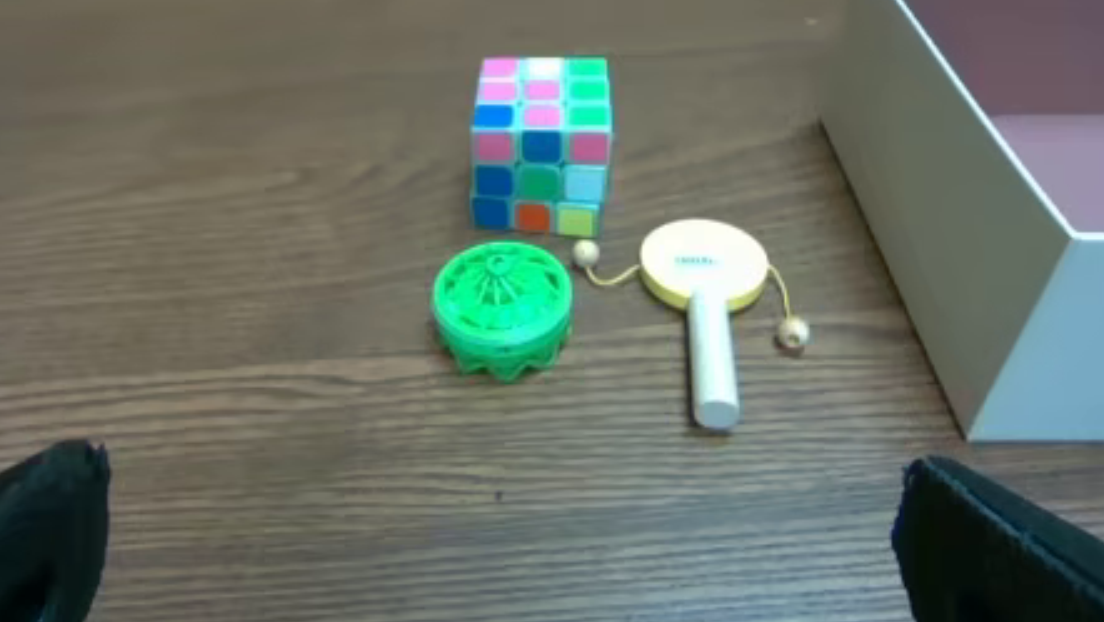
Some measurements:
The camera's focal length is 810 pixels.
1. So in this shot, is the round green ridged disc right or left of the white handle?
left
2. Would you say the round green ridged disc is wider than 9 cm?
no
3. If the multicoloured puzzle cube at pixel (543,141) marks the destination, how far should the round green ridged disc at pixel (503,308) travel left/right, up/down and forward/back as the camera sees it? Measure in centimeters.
1.6 cm to the right, 6.3 cm up, 3.0 cm forward
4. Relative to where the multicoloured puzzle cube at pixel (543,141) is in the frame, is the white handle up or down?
down
